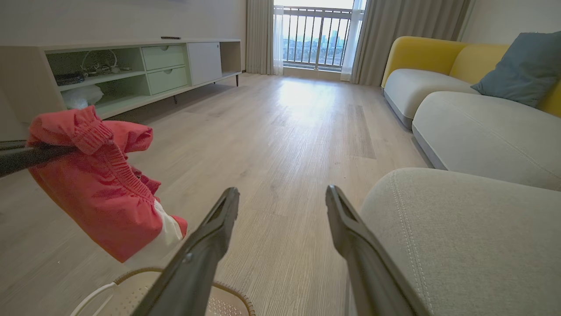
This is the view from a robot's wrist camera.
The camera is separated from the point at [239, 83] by 276 cm.
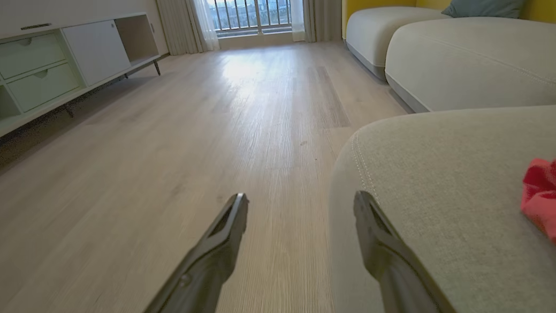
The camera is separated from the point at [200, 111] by 151 cm.
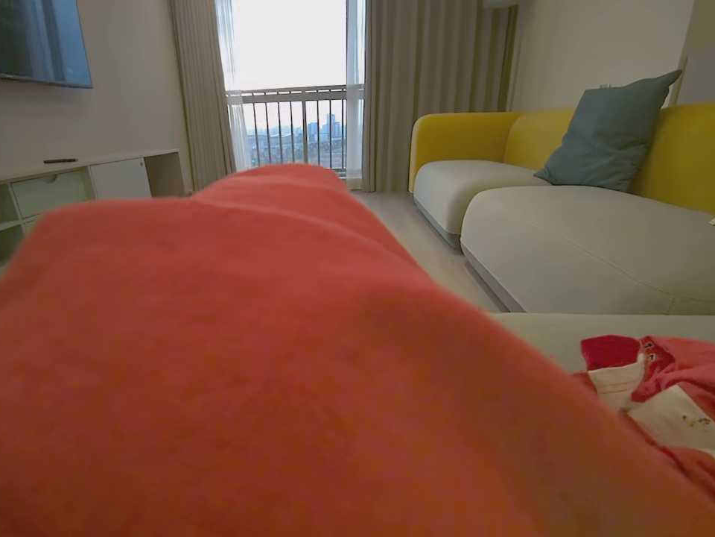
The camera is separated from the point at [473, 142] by 266 cm.
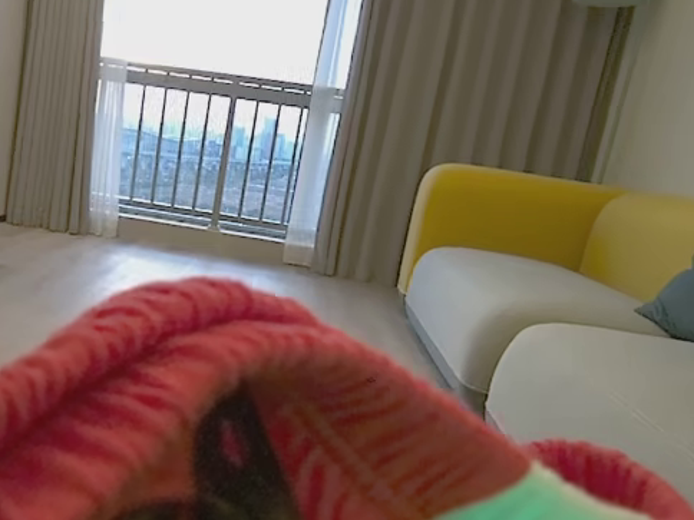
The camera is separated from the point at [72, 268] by 275 cm.
